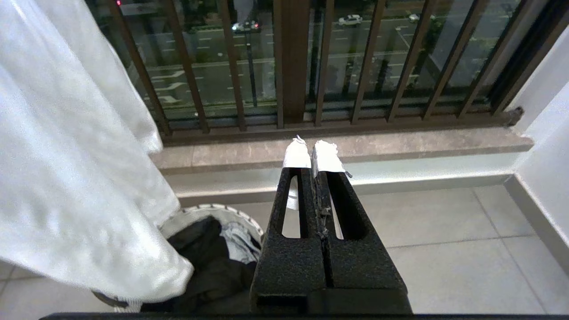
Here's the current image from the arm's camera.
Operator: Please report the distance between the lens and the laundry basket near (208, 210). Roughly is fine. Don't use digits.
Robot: Eighty centimetres.
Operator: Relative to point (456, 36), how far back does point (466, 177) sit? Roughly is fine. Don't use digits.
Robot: Thirty-one centimetres.
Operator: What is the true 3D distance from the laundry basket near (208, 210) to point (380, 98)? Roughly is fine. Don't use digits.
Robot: Seventy-two centimetres.
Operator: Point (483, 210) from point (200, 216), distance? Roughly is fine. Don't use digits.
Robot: One hundred ten centimetres.
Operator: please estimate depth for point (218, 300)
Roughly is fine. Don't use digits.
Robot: Sixty-five centimetres.
